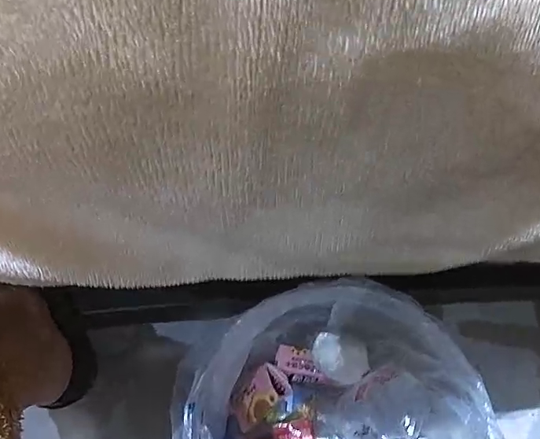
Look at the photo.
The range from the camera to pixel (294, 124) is thirteen centimetres.
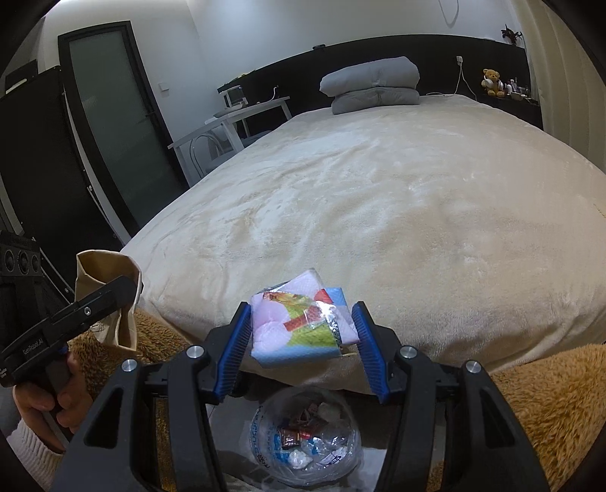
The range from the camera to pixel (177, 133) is one hundred fifty-three centimetres.
